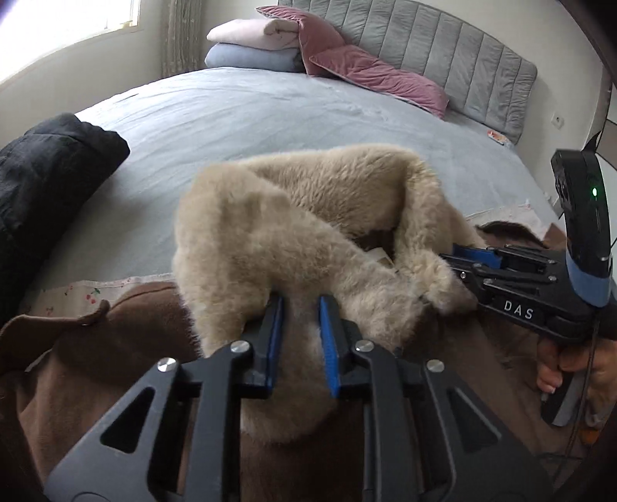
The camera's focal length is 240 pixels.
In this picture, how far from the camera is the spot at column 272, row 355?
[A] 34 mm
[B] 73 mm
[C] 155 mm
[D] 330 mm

B

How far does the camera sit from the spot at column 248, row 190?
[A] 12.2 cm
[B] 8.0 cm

A

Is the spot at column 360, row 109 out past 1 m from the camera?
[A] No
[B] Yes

A

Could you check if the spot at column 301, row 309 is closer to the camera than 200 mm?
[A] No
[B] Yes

B

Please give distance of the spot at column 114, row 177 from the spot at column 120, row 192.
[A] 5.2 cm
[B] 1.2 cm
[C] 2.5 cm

A

